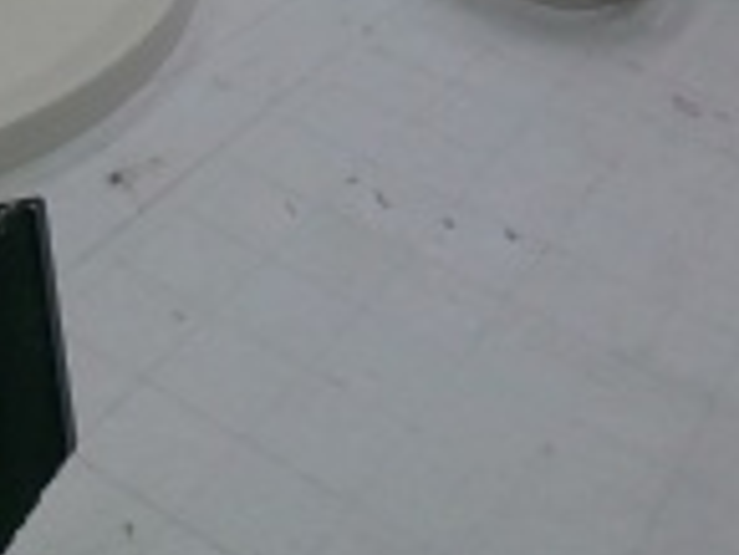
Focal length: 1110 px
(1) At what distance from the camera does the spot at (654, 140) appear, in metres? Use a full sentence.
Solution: From where the picture was taken, the spot at (654, 140) is about 0.278 meters away.
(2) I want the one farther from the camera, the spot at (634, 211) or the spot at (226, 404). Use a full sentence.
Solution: In this photo, of the spot at (634, 211) and the spot at (226, 404), the more distant one is the spot at (634, 211).
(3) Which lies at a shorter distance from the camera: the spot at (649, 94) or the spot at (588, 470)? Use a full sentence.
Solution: Checking the spot at (649, 94) against the spot at (588, 470), the one with less depth is the spot at (588, 470).
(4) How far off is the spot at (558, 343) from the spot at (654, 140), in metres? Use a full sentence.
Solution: The spot at (654, 140) and the spot at (558, 343) sit about 0.079 meters from each other.
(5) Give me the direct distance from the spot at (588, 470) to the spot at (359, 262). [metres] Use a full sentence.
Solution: The Euclidean distance from the spot at (588, 470) to the spot at (359, 262) measures 0.067 meters.
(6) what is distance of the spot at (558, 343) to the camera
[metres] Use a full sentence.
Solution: The spot at (558, 343) lies at roughly 0.226 meters from the camera.
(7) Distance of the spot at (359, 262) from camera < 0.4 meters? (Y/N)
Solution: Y
